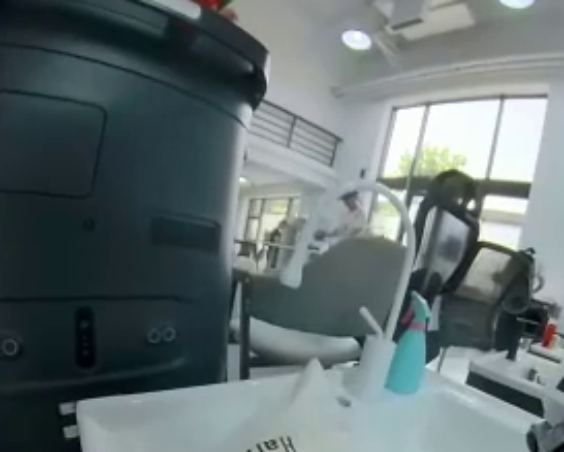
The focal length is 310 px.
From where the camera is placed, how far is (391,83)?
6588 mm

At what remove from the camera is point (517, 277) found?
4.877 ft

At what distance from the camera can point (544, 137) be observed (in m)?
4.188

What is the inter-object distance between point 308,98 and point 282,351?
6924 mm

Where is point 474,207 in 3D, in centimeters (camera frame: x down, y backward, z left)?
(-13.2, -125.5, -82.5)

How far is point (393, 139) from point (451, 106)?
143.9 centimetres

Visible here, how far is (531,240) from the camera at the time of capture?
12.875 feet

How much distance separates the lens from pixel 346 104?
7.568 metres

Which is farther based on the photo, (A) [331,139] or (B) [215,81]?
(A) [331,139]

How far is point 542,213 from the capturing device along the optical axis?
3.903 metres

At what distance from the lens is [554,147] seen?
3981mm

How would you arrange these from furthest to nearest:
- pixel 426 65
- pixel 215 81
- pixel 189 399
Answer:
pixel 426 65
pixel 215 81
pixel 189 399

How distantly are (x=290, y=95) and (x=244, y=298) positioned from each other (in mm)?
6615

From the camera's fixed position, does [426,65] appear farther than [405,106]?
No

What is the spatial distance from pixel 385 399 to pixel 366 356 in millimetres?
106

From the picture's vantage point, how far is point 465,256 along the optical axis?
1372 millimetres

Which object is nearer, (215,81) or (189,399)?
(189,399)

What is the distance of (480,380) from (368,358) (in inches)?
26.40

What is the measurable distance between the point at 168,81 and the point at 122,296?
325 mm

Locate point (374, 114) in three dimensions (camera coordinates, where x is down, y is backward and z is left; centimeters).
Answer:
(-262.2, -720.0, -197.7)

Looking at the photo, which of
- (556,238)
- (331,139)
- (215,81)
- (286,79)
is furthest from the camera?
(331,139)

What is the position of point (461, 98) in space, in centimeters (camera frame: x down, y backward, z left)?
(-286.7, -595.3, -342.5)

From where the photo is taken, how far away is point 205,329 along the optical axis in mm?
561
